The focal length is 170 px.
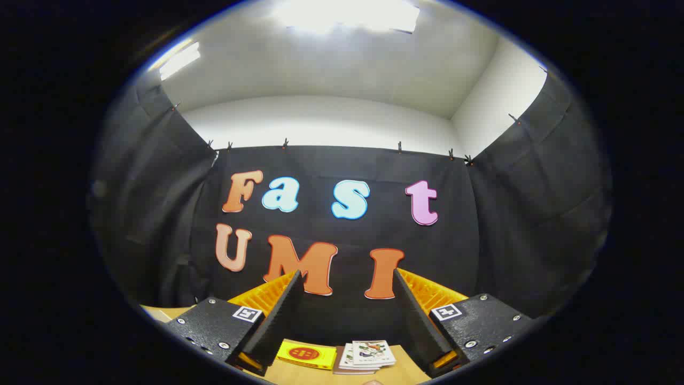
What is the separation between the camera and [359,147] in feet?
3.78

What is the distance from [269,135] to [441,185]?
5.923ft

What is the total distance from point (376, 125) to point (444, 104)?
3.942ft

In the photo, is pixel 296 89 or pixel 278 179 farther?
pixel 296 89

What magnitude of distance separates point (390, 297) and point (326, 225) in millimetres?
568

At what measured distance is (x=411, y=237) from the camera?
0.88 m

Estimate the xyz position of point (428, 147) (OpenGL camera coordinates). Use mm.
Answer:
(951, 695, -1820)

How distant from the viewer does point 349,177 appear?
3.476 feet

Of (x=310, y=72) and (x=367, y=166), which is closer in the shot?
(x=367, y=166)

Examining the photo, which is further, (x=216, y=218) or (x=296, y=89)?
(x=296, y=89)

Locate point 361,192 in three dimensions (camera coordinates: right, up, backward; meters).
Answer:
(0.083, 0.049, -1.015)

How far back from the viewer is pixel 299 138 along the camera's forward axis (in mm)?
1721

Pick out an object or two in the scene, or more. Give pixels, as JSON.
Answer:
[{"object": "yellow booklet", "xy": [307, 354]}]

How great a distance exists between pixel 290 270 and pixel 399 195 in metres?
0.78

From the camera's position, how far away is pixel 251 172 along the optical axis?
1.17m

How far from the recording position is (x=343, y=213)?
3.173ft

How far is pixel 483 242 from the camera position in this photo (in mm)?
816

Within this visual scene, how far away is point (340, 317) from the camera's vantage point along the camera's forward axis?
713 millimetres
